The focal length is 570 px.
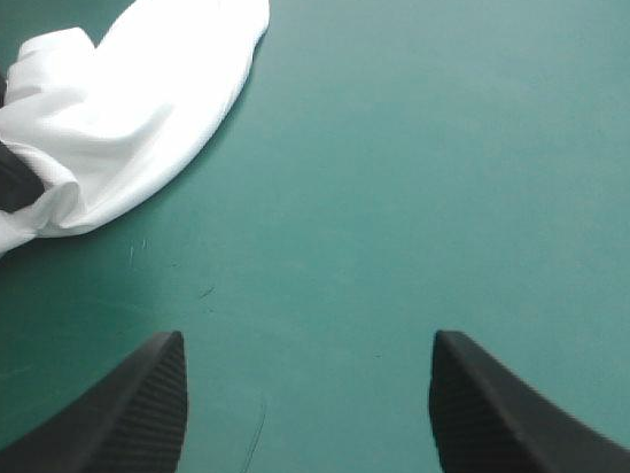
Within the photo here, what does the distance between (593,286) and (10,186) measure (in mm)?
293

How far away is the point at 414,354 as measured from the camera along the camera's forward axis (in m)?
0.273

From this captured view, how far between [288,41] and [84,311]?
9.36 inches

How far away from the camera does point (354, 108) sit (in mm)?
368

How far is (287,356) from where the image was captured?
266mm

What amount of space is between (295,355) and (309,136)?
144 millimetres

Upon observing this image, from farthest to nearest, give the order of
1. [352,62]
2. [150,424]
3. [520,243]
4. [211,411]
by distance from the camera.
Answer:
[352,62] → [520,243] → [211,411] → [150,424]

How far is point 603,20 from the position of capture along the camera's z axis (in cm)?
45.0

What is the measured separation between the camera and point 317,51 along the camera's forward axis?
0.399 meters

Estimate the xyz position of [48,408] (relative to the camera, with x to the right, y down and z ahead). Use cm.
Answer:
(-11.3, 7.3, 24.2)

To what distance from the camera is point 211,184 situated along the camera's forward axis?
32.0 centimetres

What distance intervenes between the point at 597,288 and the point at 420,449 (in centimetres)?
13.3

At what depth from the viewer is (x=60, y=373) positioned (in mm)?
251

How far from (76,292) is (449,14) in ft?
1.108

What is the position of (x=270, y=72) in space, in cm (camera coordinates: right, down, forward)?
(-3.0, -11.1, 38.0)

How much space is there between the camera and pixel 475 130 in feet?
1.200

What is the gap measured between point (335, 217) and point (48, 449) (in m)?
0.247

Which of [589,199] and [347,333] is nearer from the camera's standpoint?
[347,333]

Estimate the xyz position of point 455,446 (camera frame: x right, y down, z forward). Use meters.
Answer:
(0.026, 0.039, 0.108)

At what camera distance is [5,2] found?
397 mm

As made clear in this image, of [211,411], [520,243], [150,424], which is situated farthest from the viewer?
[520,243]
